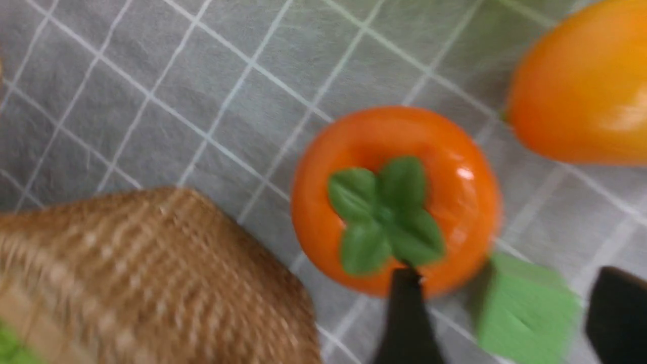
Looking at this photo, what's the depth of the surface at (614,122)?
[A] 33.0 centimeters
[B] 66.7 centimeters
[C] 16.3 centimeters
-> C
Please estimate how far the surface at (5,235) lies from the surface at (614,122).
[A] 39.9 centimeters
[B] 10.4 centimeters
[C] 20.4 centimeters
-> C
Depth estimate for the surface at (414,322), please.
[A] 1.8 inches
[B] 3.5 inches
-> B
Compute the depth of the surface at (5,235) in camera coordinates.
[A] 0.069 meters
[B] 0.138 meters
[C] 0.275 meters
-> B
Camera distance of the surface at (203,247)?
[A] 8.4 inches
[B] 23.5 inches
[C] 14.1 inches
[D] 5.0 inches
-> A
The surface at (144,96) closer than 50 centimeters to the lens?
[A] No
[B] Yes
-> B
